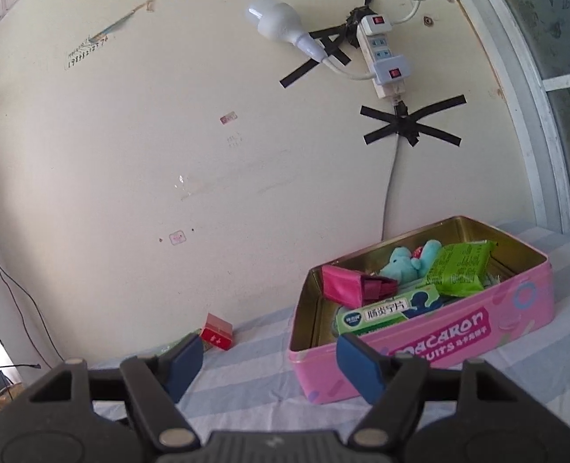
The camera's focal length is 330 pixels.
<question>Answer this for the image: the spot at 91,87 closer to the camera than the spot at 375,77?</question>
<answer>No</answer>
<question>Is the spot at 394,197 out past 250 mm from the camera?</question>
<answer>Yes</answer>
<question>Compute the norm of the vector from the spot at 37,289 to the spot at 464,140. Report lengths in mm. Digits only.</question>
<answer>1103</answer>
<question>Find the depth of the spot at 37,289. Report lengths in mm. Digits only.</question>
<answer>711</answer>
